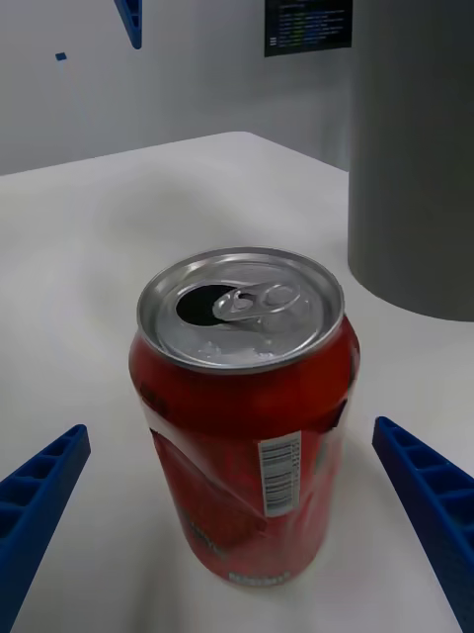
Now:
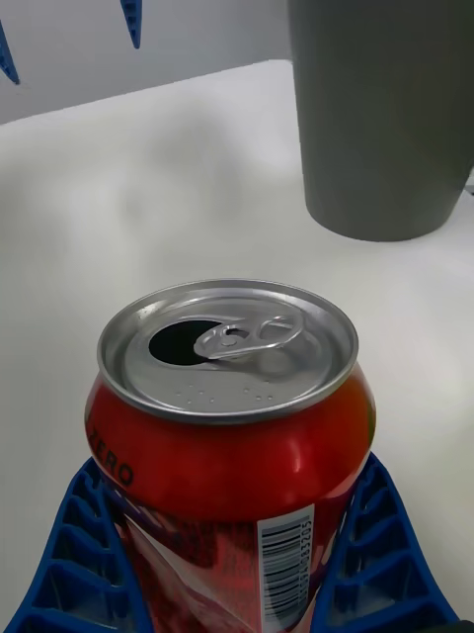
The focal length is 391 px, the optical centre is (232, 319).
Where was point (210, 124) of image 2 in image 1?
[181, 187]
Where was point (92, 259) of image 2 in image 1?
[57, 373]
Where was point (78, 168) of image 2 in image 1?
[17, 240]
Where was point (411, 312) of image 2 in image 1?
out of view
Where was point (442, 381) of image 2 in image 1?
out of view
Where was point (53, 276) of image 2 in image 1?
out of view
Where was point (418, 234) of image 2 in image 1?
out of view
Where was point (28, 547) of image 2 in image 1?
out of view
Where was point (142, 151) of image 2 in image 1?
[103, 218]
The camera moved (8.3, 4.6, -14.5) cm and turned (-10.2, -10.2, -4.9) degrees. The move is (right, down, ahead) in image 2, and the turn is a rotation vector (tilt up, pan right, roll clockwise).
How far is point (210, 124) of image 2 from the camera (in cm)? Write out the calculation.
In image 1: (181, 187)
Lens distortion: small
Corrected for the turn = (181, 187) rotated by (10.2, 10.2, 4.9) degrees = (265, 103)
Disparity in x = 265 - 210 = 55 px
Pixels from centre = 265 - 232 = 33 px
Depth = (focal length × move right - pixels from centre × move ahead) / disparity = (391 × 8.3 - 33 × (-14.5)) / 55 = (3245.3 - (-478.5)) / 55 = 3723.8 / 55 = 67.7 cm
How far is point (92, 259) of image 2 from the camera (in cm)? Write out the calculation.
In image 1: (57, 373)
Lens distortion: small
Corrected for the turn = (57, 373) rotated by (10.2, 10.2, 4.9) degrees = (135, 291)
Disparity in x = 135 - 92 = 43 px
Pixels from centre = 135 - 232 = -97 px
Depth = (focal length × move right - pixels from centre × move ahead) / disparity = (391 × 8.3 - (-97) × (-14.5)) / 43 = (3245.3 - 1406.5) / 43 = 1838.8 / 43 = 42.8 cm
